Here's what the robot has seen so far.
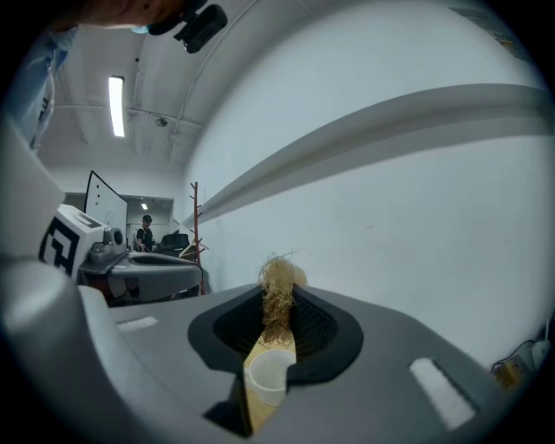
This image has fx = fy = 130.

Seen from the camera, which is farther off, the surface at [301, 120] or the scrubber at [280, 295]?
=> the surface at [301, 120]
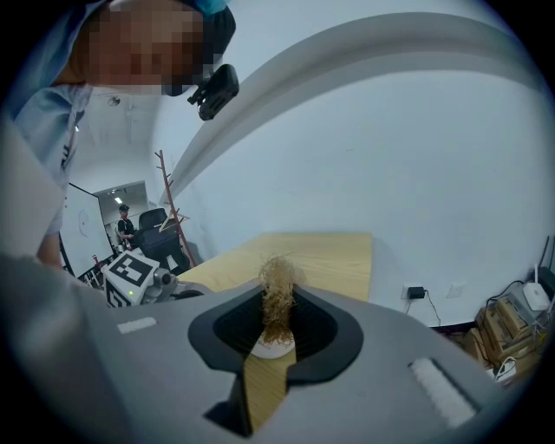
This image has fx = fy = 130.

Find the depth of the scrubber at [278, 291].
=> about 87 mm
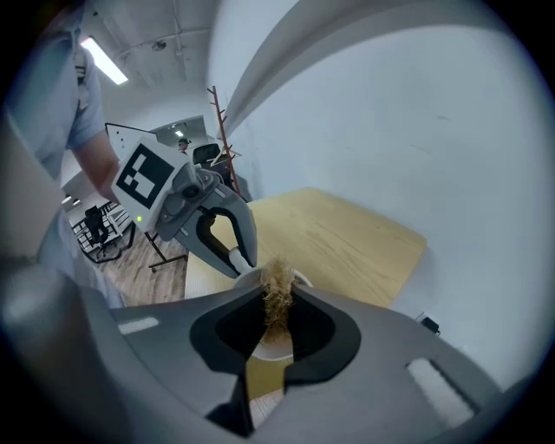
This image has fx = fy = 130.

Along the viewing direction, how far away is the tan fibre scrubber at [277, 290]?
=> about 88 mm
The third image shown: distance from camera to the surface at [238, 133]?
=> about 1488 mm
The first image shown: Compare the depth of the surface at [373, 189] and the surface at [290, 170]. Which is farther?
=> the surface at [290, 170]
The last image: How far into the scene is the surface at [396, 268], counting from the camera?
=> about 220 mm
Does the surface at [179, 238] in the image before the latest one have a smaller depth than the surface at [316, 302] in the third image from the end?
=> no
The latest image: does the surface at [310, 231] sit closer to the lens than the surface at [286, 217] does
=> yes
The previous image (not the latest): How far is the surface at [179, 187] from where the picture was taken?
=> about 1513 mm
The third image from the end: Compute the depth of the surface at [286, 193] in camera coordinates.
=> about 755 mm
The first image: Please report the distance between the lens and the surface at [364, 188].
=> about 470 mm
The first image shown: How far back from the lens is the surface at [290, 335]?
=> about 88 mm
